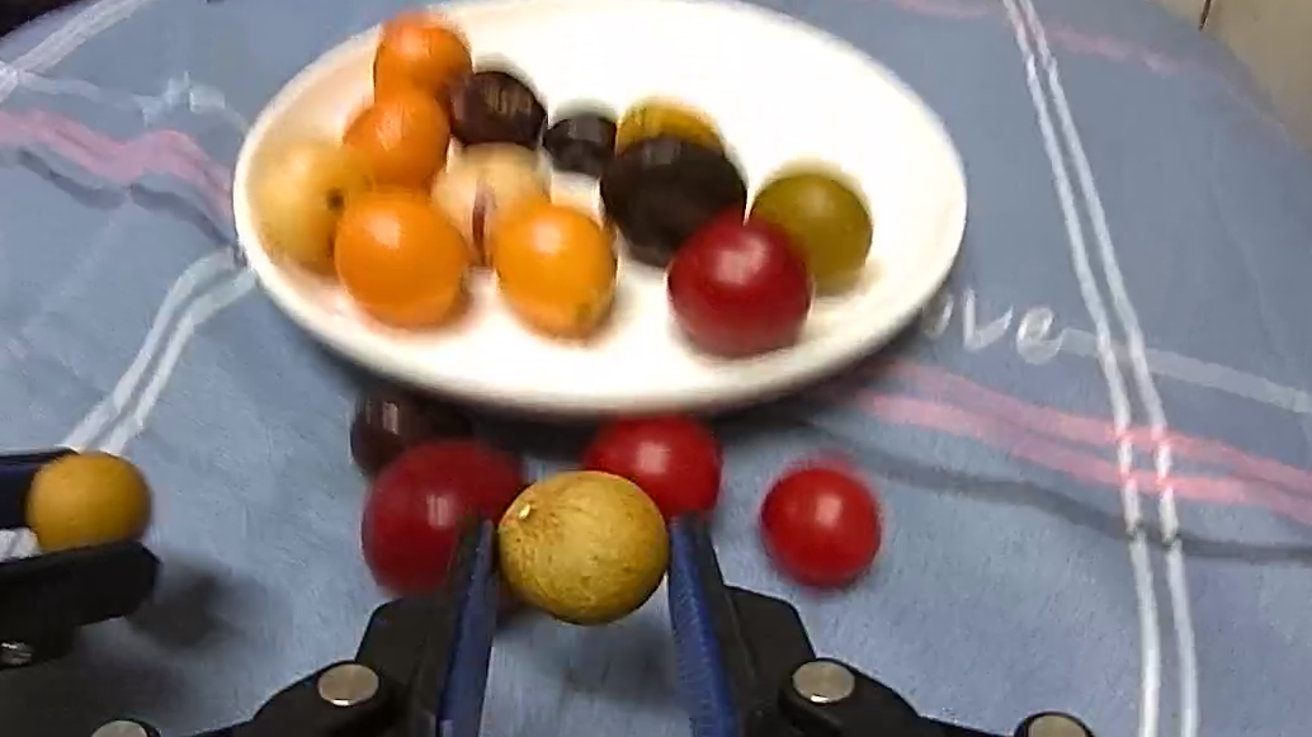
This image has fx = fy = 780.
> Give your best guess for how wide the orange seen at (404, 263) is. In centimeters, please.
3.8cm.
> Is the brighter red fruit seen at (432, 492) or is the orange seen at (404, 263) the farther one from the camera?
The orange.
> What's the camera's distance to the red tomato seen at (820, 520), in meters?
0.166m.
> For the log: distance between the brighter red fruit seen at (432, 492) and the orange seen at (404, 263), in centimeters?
7.7cm.
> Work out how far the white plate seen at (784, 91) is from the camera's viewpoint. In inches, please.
12.5in.
